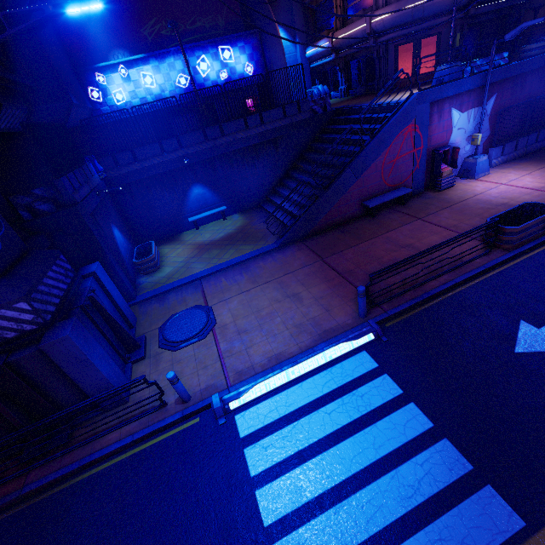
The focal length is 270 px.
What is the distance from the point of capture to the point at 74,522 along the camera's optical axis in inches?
220

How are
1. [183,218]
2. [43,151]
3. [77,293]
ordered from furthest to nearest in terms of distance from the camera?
[183,218], [43,151], [77,293]

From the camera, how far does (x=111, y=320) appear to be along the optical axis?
328 inches

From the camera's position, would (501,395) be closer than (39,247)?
Yes

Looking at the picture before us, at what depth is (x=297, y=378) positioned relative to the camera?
7.14m

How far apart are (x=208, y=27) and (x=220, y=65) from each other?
2.34 m

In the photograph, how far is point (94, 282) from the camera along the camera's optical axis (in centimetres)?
881

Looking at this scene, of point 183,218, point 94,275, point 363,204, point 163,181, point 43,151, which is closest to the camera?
point 94,275

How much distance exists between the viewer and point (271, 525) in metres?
4.84

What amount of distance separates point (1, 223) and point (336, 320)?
9.30m

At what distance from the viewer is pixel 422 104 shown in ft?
40.2

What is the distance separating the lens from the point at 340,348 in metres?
7.48

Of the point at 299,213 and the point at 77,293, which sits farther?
the point at 299,213

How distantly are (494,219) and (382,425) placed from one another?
7385mm

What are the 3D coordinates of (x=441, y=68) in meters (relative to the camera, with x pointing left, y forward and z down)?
(-8.23, 13.27, -9.93)

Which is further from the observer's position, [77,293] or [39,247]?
[39,247]

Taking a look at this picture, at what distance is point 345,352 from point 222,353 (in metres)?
3.59

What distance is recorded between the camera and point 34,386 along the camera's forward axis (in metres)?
6.51

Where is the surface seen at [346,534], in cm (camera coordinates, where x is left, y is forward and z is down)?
(-123, 454, 436)

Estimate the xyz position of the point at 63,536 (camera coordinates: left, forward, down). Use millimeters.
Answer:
(4166, 5430, 5252)

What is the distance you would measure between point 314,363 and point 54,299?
6.98m

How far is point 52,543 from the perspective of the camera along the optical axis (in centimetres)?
537

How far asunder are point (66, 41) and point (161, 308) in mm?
18694
